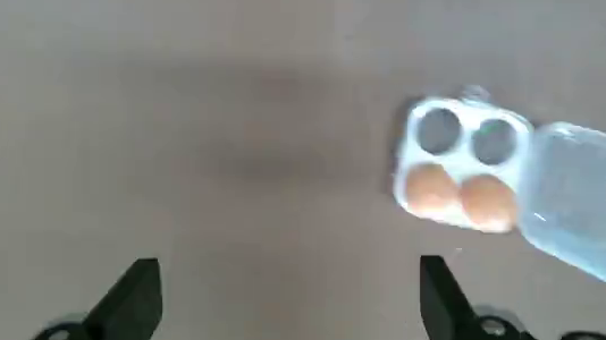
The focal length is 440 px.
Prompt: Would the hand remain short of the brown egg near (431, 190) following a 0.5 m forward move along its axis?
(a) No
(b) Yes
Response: (a) No

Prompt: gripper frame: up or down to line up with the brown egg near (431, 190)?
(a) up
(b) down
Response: (b) down

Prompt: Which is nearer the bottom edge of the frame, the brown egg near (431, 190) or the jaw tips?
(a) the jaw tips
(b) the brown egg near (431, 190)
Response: (a) the jaw tips

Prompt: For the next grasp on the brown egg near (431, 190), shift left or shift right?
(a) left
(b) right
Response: (b) right

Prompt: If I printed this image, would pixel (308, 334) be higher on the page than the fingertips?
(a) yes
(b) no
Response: (b) no

